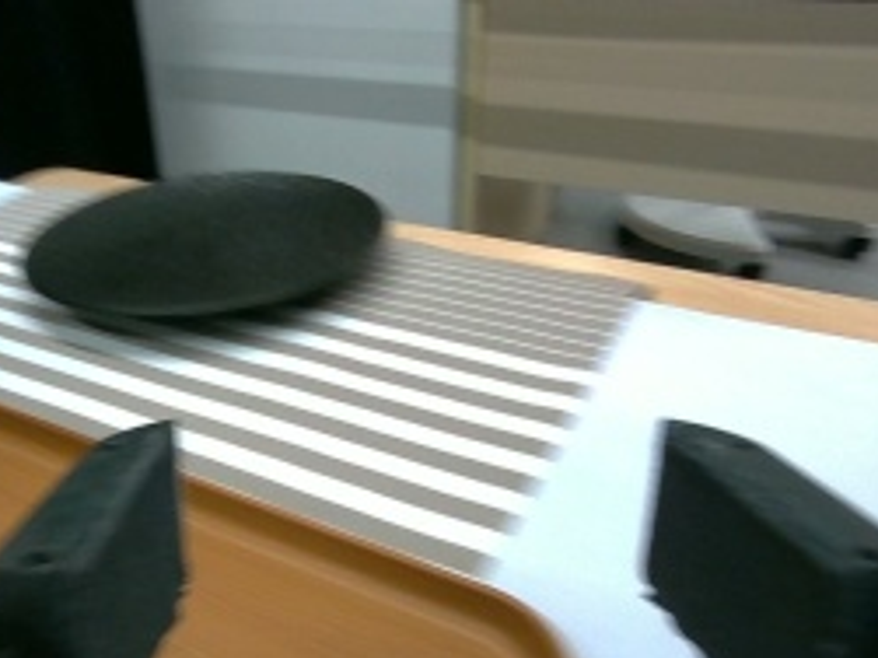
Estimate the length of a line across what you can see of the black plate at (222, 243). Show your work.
True size ~ 19.6 cm
Edges: (25, 263), (380, 227)
Size in the image = sqrt((380 - 25)**2 + (263 - 227)**2) = 357 px
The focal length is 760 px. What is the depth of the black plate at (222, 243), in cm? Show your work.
Depth = focal length * true size / size in the image = 760 * 19.6 / 357 = 41.7 cm
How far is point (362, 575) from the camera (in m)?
0.24
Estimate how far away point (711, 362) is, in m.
0.34
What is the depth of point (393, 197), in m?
1.56
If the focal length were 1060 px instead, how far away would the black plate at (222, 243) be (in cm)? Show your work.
Depth = focal length * true size / size in the image = 1060 * 19.6 / 357 = 58.2 cm
